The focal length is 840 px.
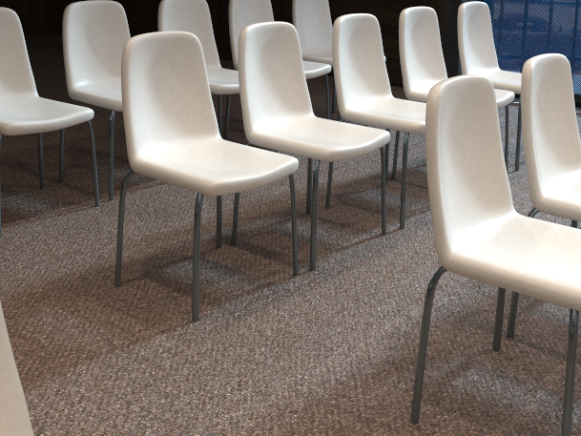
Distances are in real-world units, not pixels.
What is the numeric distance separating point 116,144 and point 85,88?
2.77ft

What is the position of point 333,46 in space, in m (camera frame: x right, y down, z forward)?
(0.20, -0.79, 3.80)

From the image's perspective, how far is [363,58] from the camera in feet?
13.2

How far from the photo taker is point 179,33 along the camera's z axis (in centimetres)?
312

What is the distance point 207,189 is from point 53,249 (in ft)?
3.29

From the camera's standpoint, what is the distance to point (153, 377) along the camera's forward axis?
2.55 meters

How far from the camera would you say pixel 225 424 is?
7.66 feet

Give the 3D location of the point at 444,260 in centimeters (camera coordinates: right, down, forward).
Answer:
(40, 11, 219)

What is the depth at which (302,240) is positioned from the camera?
3.59 m

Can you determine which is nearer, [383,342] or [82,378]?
[82,378]

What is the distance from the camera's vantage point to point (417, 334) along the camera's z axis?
2.81 m

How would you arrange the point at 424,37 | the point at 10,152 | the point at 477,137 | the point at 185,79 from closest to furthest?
the point at 477,137, the point at 185,79, the point at 424,37, the point at 10,152

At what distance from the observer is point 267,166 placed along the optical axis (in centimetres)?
296

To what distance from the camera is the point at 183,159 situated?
3.06m

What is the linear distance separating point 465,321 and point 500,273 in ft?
2.73

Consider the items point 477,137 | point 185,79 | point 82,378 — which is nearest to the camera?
point 477,137

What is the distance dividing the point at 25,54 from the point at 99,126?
5.00 ft

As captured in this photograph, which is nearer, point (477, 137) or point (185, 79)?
point (477, 137)

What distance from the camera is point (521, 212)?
397cm

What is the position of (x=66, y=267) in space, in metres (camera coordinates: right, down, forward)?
(-0.85, 0.18, 3.29)

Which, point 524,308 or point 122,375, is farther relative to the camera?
point 524,308

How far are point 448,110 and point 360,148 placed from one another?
3.38 feet

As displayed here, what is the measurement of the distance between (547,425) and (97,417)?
1.20 m
